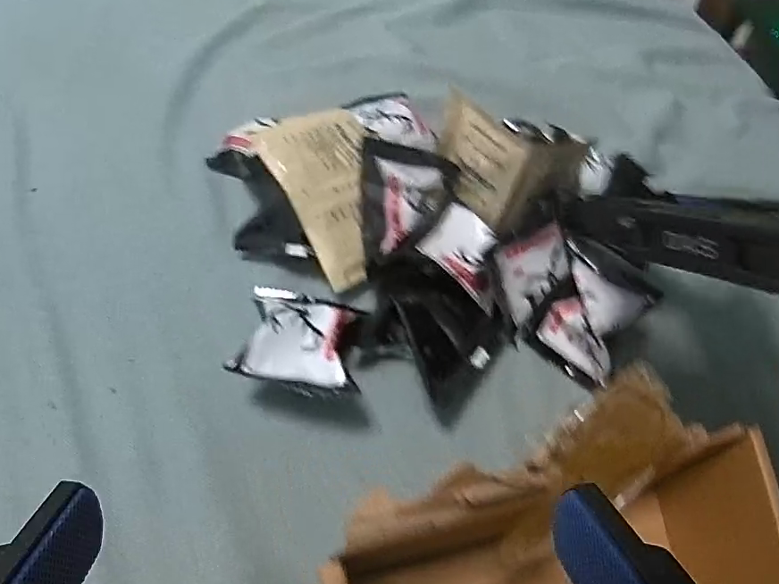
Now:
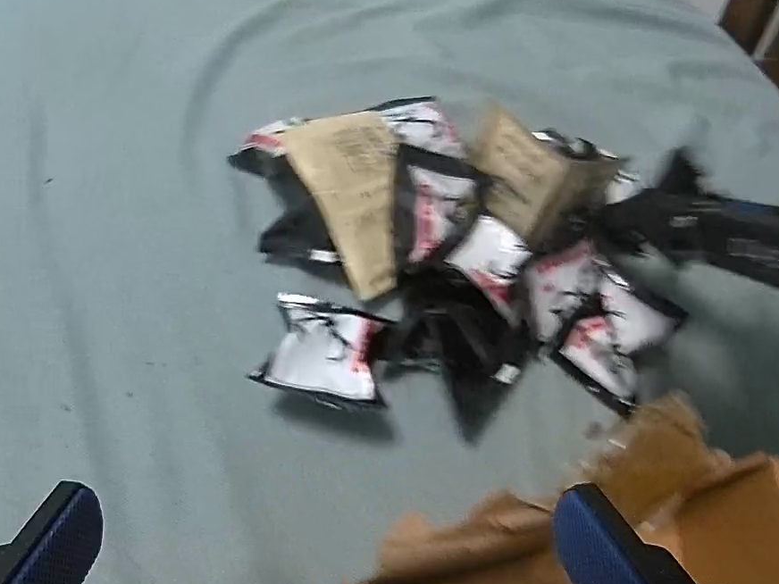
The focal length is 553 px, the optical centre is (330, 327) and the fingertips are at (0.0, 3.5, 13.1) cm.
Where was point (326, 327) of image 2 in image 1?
[299, 317]
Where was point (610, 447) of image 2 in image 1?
[571, 420]
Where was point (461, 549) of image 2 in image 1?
[427, 524]
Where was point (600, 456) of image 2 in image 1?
[561, 429]
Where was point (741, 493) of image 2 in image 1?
[720, 467]
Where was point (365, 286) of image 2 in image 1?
[339, 278]
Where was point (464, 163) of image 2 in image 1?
[434, 155]
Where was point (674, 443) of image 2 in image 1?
[638, 413]
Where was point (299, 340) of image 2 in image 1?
[273, 331]
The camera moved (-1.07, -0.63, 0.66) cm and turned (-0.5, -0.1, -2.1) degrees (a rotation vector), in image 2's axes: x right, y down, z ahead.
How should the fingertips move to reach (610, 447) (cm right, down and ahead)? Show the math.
In image 1: (571, 420)
Lens distortion: too large to triangulate
Estimated depth: about 14.2 cm
Right of the camera: about 8.1 cm
Down from the camera: about 3.5 cm
Offset = (right, down, depth) - fingertips = (8.1, 3.5, 14.2) - (0.0, 3.5, 13.1) = (8.1, 0.0, 1.1) cm
Is that point where the fingertips would close? no
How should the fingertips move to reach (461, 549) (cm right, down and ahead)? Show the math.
In image 1: (427, 524)
Lens distortion: too large to triangulate
Estimated depth: about 14.5 cm
Right of the camera: about 3.7 cm
Down from the camera: about 6.3 cm
Offset = (right, down, depth) - fingertips = (3.7, 6.3, 14.5) - (0.0, 3.5, 13.1) = (3.7, 2.8, 1.4) cm
Is that point where the fingertips would close? no
